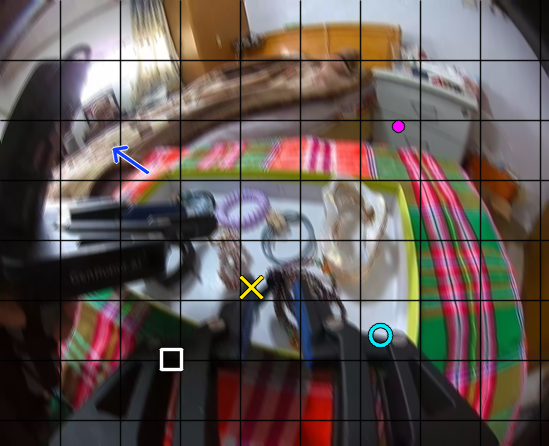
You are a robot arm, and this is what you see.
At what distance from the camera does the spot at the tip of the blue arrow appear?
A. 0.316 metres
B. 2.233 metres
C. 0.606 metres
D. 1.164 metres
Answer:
C.
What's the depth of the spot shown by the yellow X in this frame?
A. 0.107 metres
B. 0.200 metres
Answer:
A.
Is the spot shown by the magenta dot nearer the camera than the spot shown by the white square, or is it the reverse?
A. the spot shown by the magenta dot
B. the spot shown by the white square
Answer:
B.
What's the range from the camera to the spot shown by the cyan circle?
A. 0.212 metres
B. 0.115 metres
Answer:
B.
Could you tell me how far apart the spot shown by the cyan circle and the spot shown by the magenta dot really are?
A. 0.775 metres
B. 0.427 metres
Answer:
A.
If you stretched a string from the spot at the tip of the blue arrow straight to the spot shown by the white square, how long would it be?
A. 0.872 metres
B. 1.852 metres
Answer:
A.
